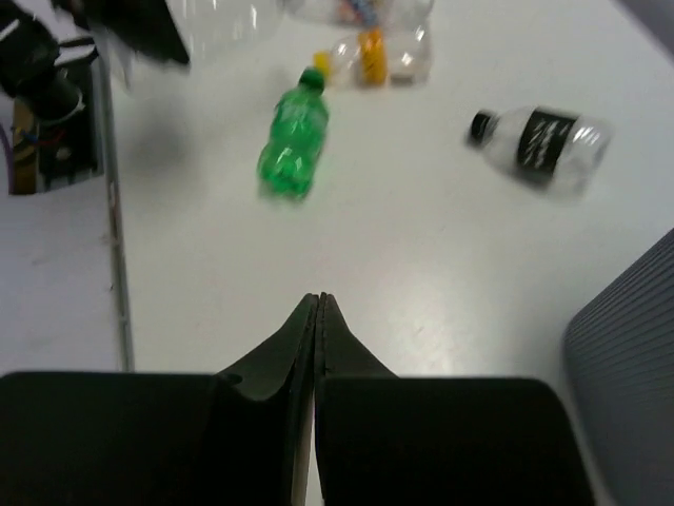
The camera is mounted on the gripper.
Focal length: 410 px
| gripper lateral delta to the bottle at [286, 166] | 4.9 cm left |
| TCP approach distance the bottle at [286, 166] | 26.9 cm |
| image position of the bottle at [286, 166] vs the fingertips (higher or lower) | higher |
